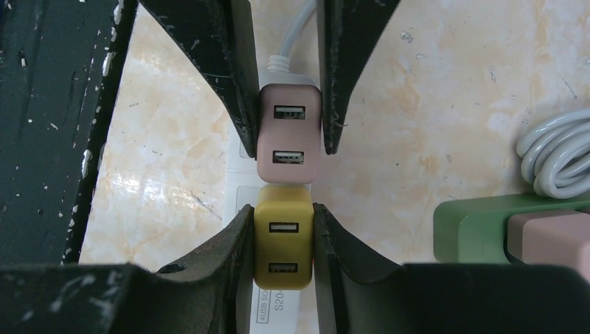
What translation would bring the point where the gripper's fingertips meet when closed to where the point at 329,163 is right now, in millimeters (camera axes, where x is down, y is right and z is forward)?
(-24, 27, 52)

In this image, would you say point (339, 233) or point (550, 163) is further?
point (550, 163)

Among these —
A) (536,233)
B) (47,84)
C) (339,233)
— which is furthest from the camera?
(47,84)

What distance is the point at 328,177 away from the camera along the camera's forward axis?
7.94 inches

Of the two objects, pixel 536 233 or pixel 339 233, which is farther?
pixel 536 233

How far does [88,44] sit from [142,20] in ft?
0.12

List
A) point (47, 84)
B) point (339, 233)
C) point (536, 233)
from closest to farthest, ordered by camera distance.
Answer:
point (339, 233) → point (536, 233) → point (47, 84)

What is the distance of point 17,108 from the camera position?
181 millimetres

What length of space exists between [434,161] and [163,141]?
0.591 ft

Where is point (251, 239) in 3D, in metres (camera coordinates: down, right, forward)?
(0.024, -0.015, 0.103)

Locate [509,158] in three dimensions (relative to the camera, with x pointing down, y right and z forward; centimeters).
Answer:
(-0.8, 15.0, 20.8)

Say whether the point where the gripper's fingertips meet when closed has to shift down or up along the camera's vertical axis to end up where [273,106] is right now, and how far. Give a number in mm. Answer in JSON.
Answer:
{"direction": "up", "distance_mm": 45}

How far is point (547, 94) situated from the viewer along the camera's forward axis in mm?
204

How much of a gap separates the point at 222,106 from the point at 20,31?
123 mm

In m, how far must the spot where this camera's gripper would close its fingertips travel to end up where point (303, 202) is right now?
0.02

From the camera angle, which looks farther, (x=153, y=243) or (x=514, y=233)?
(x=153, y=243)

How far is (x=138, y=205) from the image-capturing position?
19.6cm

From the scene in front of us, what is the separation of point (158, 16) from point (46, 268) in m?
0.06

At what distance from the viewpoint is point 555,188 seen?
17.8 centimetres

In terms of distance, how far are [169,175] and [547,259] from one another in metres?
0.22

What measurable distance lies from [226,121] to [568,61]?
0.765ft

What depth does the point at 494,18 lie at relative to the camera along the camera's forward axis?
19.4 cm

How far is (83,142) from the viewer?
18.7cm

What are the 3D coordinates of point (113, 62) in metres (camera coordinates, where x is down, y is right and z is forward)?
(-0.066, -0.112, 0.183)

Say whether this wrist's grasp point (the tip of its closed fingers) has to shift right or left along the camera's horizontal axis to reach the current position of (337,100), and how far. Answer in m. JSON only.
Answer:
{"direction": "right", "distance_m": 0.018}

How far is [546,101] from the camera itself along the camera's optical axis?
0.20m

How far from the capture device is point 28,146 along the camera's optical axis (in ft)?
0.60
